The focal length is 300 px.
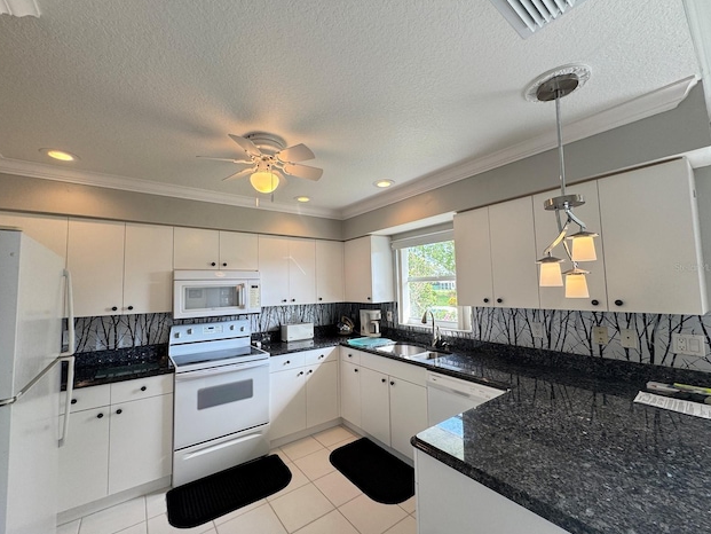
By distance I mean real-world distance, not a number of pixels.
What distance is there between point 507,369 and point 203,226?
2.86 meters

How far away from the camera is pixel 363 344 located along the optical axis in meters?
3.12

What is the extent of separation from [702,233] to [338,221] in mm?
3071

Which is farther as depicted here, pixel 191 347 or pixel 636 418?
pixel 191 347

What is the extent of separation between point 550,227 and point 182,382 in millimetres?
2880

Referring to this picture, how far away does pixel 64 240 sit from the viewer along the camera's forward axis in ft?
7.44

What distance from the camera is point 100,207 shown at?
2401 mm

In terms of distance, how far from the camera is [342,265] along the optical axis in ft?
12.8

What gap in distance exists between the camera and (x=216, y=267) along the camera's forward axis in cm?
292

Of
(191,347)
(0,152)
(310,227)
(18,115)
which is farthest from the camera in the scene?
(310,227)

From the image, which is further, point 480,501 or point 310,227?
point 310,227

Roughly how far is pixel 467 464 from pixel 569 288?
2.95ft

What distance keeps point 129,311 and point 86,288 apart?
340 millimetres

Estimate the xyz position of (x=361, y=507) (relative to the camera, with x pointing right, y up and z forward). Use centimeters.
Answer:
(4, -165, 207)

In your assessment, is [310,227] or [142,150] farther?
[310,227]

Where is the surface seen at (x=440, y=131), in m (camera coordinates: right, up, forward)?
(0.52, 0.84, 1.86)

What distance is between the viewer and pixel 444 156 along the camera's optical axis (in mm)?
2238

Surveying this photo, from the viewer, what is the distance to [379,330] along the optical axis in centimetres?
361

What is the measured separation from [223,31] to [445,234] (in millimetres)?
2473

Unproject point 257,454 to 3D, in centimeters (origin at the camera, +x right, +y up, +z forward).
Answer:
(-87, -164, 262)

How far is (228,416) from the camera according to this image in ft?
8.24

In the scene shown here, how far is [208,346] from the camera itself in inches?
113

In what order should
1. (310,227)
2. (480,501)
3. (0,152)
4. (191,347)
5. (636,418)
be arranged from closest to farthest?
1. (480,501)
2. (636,418)
3. (0,152)
4. (191,347)
5. (310,227)
